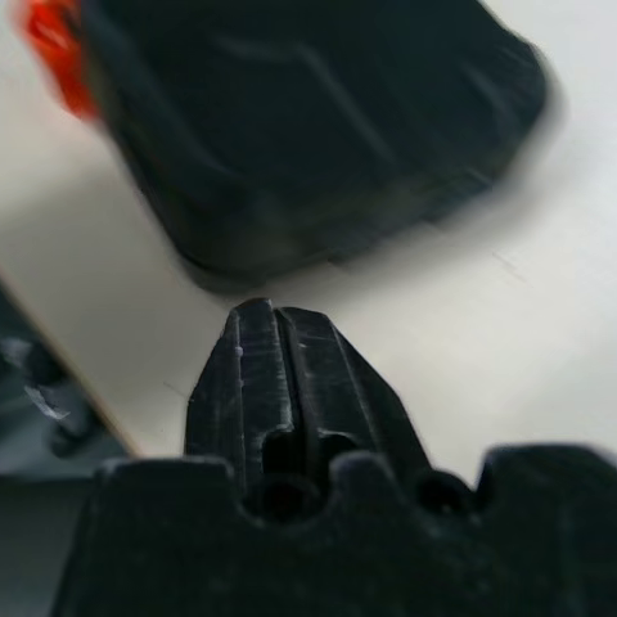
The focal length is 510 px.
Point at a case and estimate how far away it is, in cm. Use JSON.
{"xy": [310, 116], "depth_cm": 17.1}
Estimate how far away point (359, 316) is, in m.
0.201
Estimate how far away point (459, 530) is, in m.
0.055
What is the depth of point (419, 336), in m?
0.199
